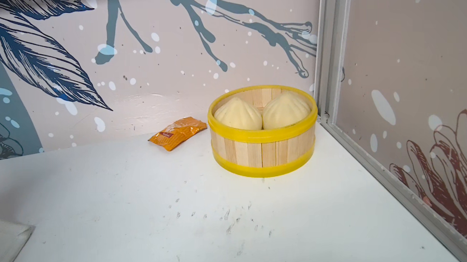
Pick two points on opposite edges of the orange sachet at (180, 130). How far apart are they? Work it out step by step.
Actual size ≈ 9.5 cm
Edges: (158, 145), (199, 119)
Apparent size = √((199 − 158)² + (145 − 119)²) = 49 px
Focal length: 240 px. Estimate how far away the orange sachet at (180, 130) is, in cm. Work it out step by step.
Depth = focal length × actual size ÷ apparent size = 240 × 9.5 ÷ 49 = 46.5 cm
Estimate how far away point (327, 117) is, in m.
0.535
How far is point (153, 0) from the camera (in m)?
0.429
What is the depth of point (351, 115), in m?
0.480
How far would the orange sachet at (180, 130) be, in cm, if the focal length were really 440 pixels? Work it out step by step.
Depth = focal length × actual size ÷ apparent size = 440 × 9.5 ÷ 49 = 85.3 cm
